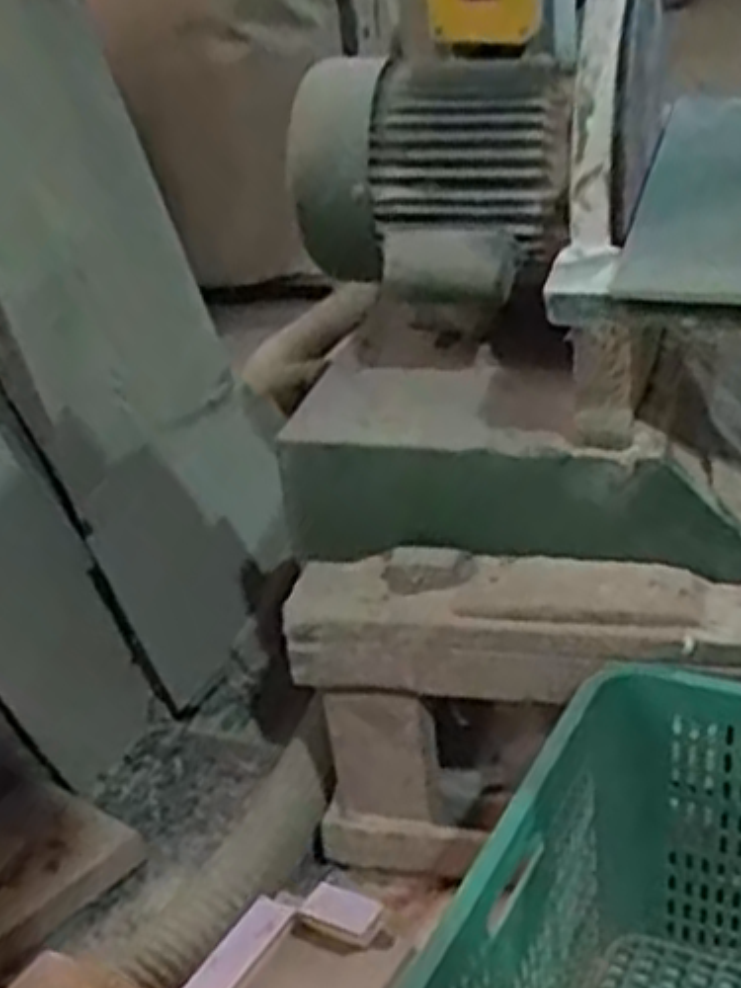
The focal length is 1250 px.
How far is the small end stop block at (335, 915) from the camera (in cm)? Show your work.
Edge pixels: (300, 901), (382, 929)
Actual size ≈ 3.4 cm
Apparent size = √((382 − 300)² + (929 − 901)²) = 87 px
Distance from the camera = focal length × actual size / apparent size = 1250 × 3.4 / 87 = 48.9 cm
